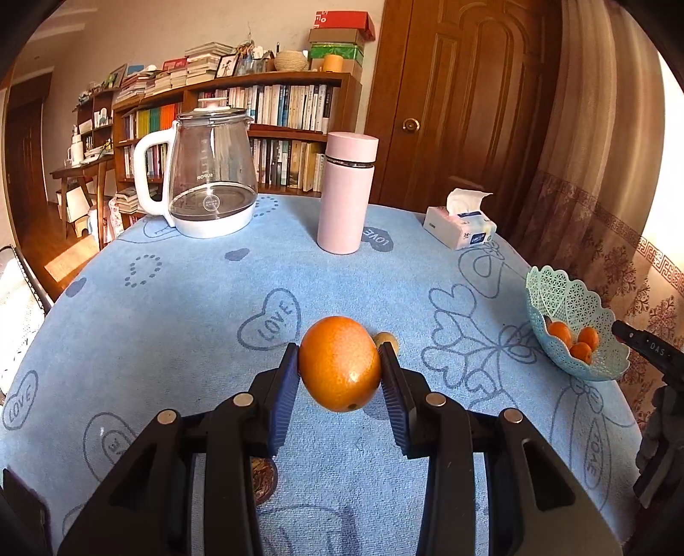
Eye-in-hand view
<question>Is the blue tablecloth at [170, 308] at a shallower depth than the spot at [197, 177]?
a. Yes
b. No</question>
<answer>a.</answer>
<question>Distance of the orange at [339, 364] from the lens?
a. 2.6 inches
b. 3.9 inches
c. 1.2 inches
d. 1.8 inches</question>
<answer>b.</answer>
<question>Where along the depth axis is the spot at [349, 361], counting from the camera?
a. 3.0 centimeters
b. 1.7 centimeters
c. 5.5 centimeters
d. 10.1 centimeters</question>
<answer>d.</answer>
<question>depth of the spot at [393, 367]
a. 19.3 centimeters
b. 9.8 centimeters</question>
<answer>b.</answer>
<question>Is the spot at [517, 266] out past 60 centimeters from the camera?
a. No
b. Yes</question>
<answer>a.</answer>
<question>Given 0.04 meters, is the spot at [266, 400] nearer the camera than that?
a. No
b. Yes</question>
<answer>a.</answer>
